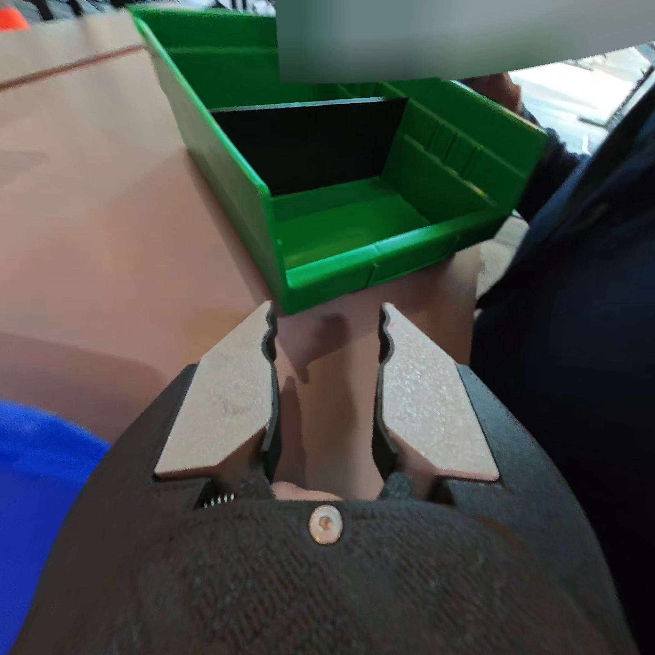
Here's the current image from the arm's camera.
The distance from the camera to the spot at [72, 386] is 6.4 inches.
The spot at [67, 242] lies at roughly 8.8 inches from the camera.
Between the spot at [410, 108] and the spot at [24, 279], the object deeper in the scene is the spot at [410, 108].
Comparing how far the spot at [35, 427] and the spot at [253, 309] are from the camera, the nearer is the spot at [35, 427].
